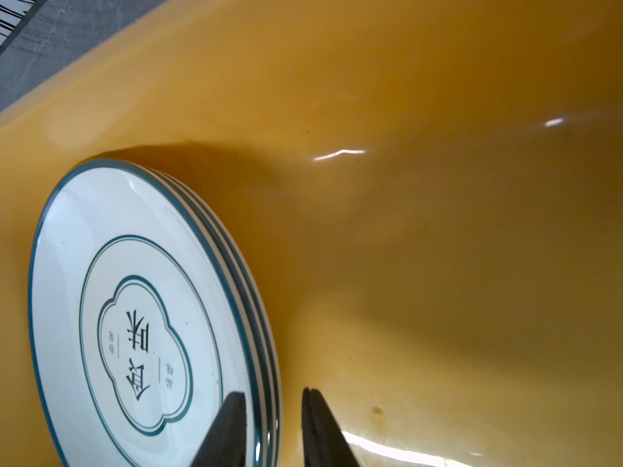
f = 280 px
Question: What direction should the gripper shift laterally to get closer to the plate at 150,328?
Answer: left

Question: Name the horizontal side of the yellow plastic bin at 425,155, as seen in the picture, where the gripper is.
Answer: left

Question: Toward the yellow plastic bin at 425,155: does the plate at 150,328 go closer to the camera or farther from the camera?
Answer: closer

Question: Judging by the image, which way, down or up, should the yellow plastic bin at 425,155 go to reach the plate at 150,328?
Answer: down

